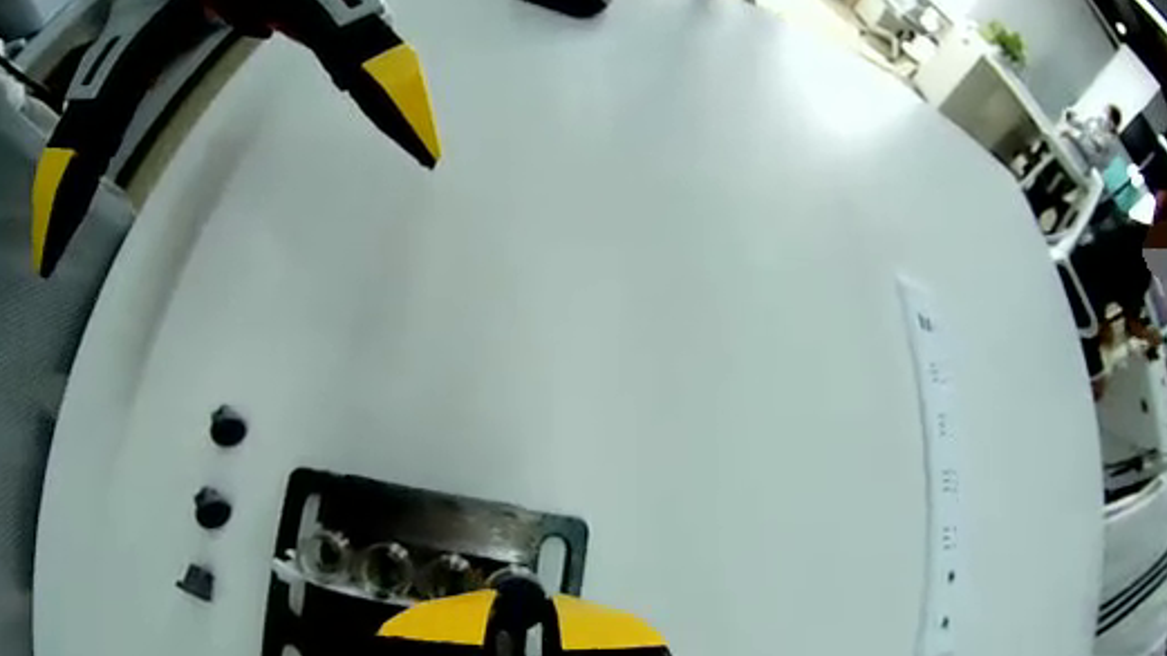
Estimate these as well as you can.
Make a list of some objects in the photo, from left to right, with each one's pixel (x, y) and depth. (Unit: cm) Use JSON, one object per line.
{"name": "small black knob", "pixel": [198, 580], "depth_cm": 17.0}
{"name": "small black knob", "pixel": [213, 511], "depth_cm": 18.1}
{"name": "small black knob", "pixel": [227, 426], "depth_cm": 19.4}
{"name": "silver metal cylinder", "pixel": [323, 554], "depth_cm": 14.9}
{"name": "silver metal cylinder", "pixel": [384, 567], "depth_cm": 15.0}
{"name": "silver metal cylinder", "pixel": [446, 574], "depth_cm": 14.9}

